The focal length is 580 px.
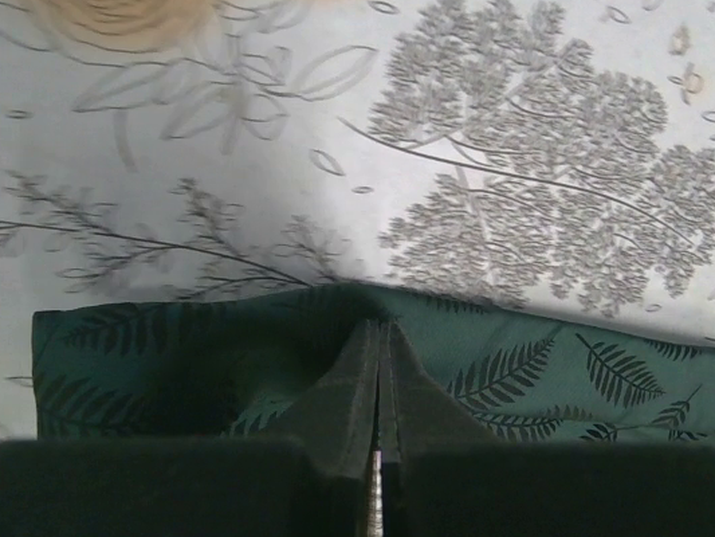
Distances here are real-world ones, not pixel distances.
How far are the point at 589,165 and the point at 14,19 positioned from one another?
140 millimetres

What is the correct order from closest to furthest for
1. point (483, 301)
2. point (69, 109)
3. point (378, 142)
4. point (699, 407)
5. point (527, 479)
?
point (527, 479)
point (69, 109)
point (378, 142)
point (483, 301)
point (699, 407)

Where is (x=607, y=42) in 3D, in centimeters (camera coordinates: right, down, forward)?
(6.7, -6.0, 14.9)

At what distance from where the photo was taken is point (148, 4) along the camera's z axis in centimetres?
11.5

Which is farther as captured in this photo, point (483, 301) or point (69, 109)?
point (483, 301)

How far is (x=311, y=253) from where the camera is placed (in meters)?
0.143

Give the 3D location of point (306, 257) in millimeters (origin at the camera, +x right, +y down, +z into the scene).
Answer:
(-12, -3, 143)

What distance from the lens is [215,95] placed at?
0.124 metres

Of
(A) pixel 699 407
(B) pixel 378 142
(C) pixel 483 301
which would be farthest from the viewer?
(A) pixel 699 407

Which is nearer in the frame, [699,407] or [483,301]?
[483,301]

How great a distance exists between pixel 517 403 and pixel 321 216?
0.284 ft

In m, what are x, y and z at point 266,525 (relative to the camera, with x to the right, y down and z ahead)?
(-0.005, 0.015, 0.034)

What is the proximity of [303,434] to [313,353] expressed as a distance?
0.230 feet

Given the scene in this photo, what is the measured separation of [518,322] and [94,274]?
0.371 ft

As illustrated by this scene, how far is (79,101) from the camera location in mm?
117

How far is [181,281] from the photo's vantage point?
0.135 meters

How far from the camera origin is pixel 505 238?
159 millimetres

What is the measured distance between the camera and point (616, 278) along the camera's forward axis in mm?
177

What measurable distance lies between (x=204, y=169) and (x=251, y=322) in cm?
3.8

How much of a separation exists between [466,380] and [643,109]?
93mm

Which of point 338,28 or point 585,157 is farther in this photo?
point 585,157

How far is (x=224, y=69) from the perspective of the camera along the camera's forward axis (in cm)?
12.3

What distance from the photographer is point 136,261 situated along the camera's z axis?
0.131 metres
